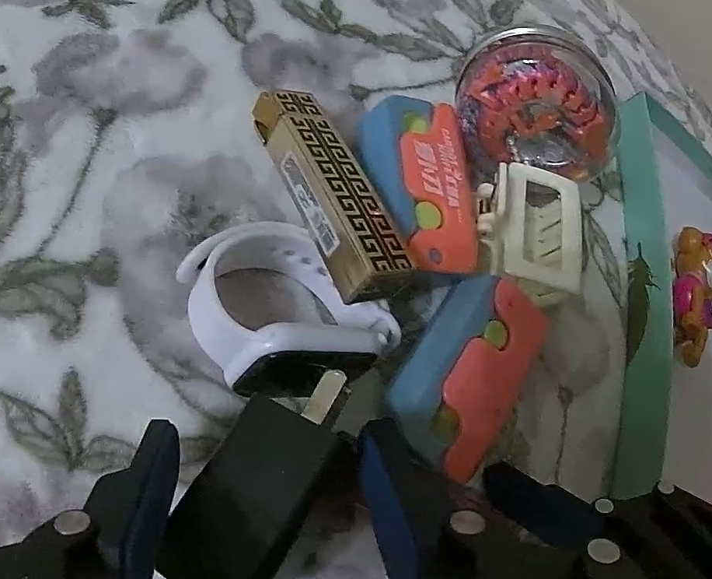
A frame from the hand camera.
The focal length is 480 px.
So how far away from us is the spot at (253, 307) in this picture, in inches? 5.9 in
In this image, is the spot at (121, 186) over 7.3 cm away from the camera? yes
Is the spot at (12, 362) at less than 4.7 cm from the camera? no
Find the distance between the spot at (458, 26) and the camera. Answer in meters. 0.230 m
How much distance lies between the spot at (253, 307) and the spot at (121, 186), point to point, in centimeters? 6.0 cm
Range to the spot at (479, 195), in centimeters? 17.9 cm
